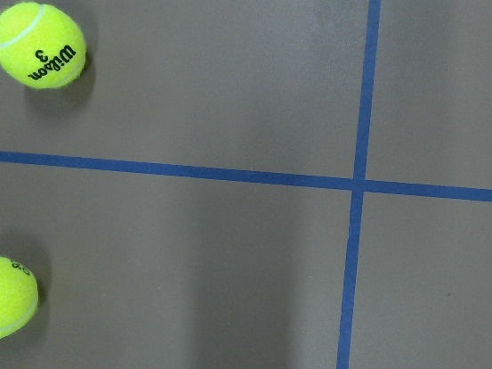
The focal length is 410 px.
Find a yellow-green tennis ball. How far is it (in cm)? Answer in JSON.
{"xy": [42, 43], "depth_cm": 32.0}
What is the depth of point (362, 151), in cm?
35.4
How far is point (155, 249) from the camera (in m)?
0.369
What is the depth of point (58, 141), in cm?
37.9
